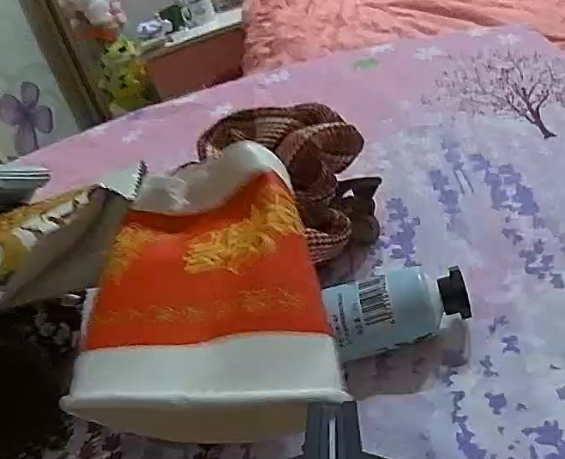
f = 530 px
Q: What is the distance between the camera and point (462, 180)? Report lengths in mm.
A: Roughly 225 mm from the viewpoint.
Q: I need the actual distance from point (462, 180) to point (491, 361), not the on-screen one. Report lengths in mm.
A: Just about 100 mm.
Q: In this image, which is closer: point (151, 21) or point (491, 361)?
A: Closer: point (491, 361)
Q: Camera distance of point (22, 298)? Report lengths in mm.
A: Looks like 163 mm.
